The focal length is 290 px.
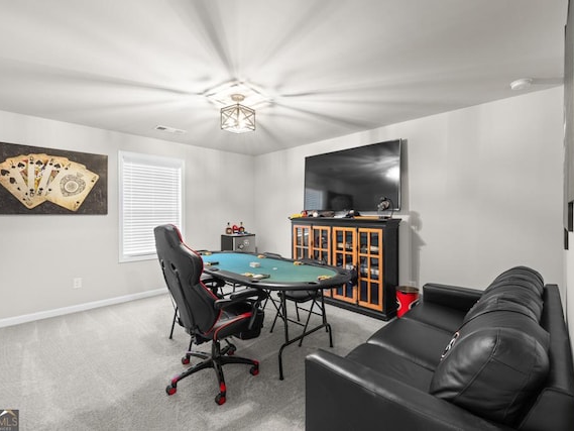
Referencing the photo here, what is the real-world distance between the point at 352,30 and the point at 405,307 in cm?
304

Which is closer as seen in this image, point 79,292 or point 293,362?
point 293,362

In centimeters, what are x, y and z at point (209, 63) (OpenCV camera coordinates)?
(-63, -124, 233)

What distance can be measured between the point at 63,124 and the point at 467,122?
517 centimetres

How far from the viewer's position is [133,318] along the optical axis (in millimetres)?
3672

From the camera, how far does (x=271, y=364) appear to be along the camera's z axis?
2.59m

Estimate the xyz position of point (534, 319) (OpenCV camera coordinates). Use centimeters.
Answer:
(105, 44, 127)

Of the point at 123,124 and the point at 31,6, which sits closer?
the point at 31,6

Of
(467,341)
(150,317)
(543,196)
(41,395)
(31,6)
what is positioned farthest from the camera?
(150,317)

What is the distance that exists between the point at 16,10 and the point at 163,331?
302 cm

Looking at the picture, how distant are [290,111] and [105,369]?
3.22 meters

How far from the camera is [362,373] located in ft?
4.16

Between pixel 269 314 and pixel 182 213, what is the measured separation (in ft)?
8.09

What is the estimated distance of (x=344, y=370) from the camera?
1.30 m

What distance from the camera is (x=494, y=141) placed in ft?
10.8

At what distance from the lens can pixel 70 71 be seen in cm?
241

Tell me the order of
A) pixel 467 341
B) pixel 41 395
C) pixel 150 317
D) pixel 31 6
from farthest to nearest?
pixel 150 317 → pixel 41 395 → pixel 31 6 → pixel 467 341

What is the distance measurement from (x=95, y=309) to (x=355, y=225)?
3.87 metres

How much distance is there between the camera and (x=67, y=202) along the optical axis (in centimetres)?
385

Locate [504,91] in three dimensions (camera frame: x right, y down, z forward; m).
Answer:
(2.21, -1.26, 3.02)

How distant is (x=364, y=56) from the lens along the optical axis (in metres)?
2.28

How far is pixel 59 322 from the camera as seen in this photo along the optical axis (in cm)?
352
